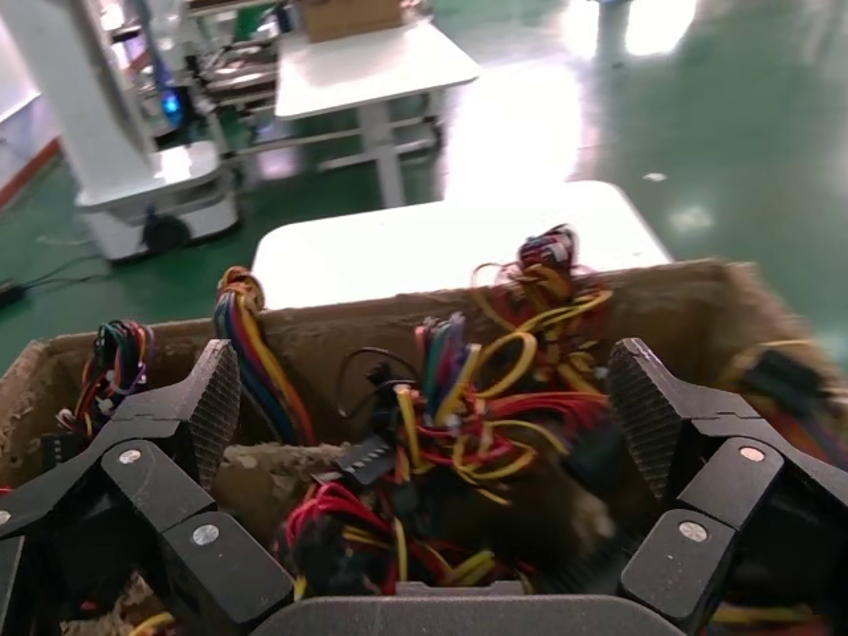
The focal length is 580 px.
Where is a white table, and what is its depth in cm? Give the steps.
Pixel: (453, 244)
Edge pixels: (254, 266), (643, 219)
Span in pixels = √((643 - 254)² + (266 - 219)²) = 392 px
Actual span ≈ 58.7 cm
Distance = focal length · actual span / span in pixels = 580 · 58.7 / 392 = 86.9 cm
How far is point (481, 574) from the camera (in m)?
0.222
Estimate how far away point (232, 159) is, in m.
2.978
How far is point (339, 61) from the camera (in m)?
1.976
